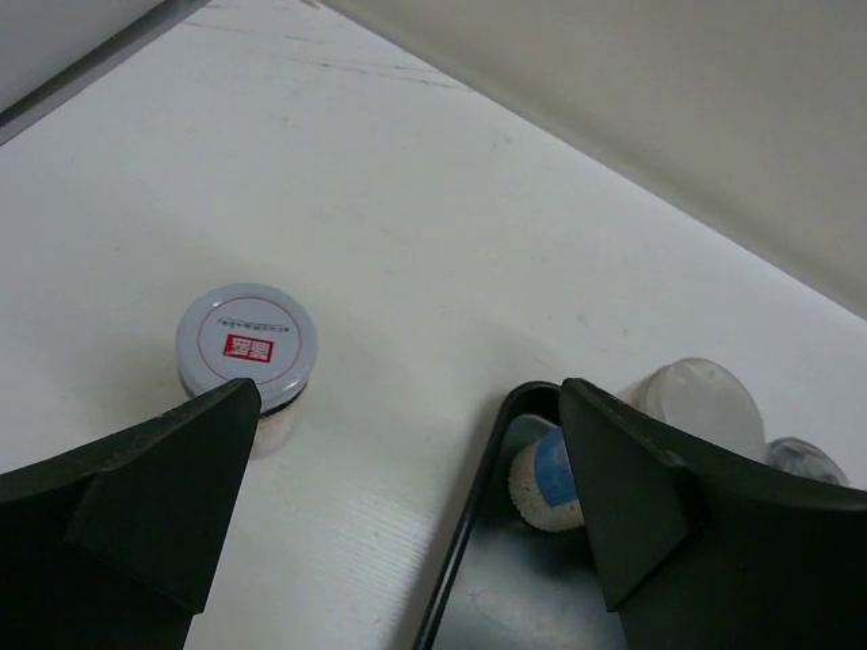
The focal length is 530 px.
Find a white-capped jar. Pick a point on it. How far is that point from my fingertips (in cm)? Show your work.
Where the fingertips would meet: at (406, 391), depth ≈ 14.9 cm
White-capped jar: at (241, 331), depth ≈ 24.0 cm
Ahead = object depth − fingertip depth = 24.0 − 14.9 = 9.1 cm
Right of the fingertips ≈ -7.8 cm
Down from the fingertips ≈ -1.7 cm
Straight-line distance = √(ahead² + right² + down²) = √(9.1² + (-7.8)² + (-1.7)²) = 12.1 cm
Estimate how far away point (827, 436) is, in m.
0.478
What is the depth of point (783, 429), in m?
0.463
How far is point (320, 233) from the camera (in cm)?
39.6
